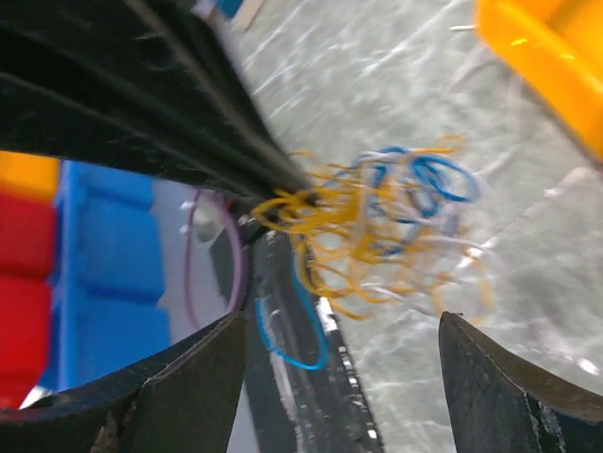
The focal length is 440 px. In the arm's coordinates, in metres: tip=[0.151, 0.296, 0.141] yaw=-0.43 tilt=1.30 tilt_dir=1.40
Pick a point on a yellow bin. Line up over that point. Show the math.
Yellow bin: at (601, 81)
Going straight down, the gripper lands at: (512, 357)
Gap right in the picture ≈ 0.076 m
Gap up in the picture ≈ 0.105 m
Picture right, in the arm's axes = (cos(yaw), sin(yaw)) = (cos(-0.43), sin(-0.43)) = (0.909, -0.417)
Picture up, in the arm's axes = (-sin(yaw), cos(yaw)) = (0.417, 0.909)
Move = gap right × picture right + gap up × picture up = 0.076 × (0.909, -0.417) + 0.105 × (0.417, 0.909) = (0.113, 0.064) m
Target = tip + move = (0.151, 0.296) + (0.113, 0.064) = (0.264, 0.360) m
Length of the move = √(0.113² + 0.064²) = 0.130 m
Already lined up (within 0.02 m)? 0.130 ≥ 0.02, so no
